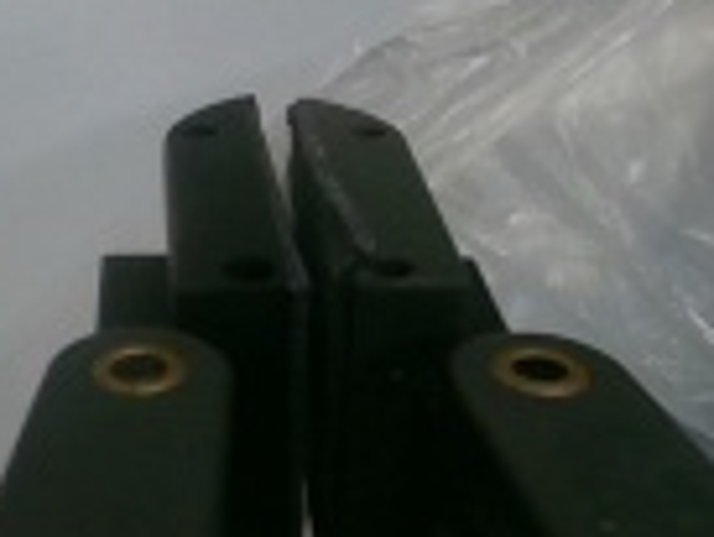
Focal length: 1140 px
The camera's distance to the point at (435, 242) comes out to 9 cm.
From the point at (435, 242) to the point at (190, 336) it is 2 cm.
The depth of the point at (367, 164) exceeds that of the point at (695, 466) by 3 cm.
Of the point at (393, 461) and the point at (132, 518), nearest the camera position is the point at (132, 518).
From where the picture was taken, the point at (513, 414) is about 7 cm away.
